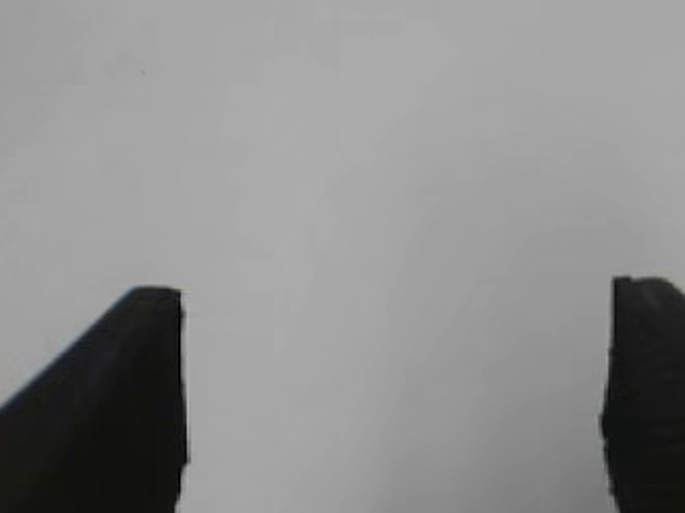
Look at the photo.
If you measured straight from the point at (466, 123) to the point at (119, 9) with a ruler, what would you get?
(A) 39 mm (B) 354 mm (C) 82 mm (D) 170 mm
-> D
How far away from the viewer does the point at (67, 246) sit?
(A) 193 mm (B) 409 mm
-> B
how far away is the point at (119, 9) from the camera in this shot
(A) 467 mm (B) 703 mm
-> A
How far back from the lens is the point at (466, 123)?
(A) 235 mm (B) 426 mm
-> B
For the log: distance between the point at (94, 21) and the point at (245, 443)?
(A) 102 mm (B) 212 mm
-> B
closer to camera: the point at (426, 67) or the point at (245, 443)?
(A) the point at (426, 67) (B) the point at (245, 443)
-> B
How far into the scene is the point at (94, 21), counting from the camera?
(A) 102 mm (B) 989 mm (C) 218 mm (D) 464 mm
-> D
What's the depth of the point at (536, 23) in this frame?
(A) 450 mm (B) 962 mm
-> A
